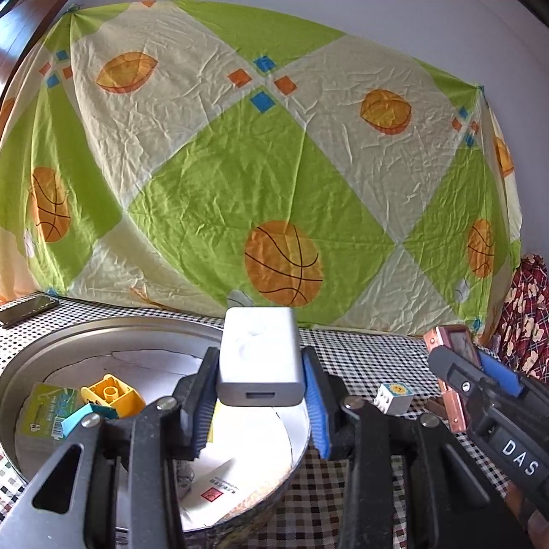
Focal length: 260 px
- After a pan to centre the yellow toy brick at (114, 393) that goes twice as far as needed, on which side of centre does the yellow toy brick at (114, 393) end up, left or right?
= right
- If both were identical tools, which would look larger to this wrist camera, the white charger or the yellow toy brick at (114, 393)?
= the white charger
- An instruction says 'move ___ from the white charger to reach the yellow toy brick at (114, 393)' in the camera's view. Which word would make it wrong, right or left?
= right
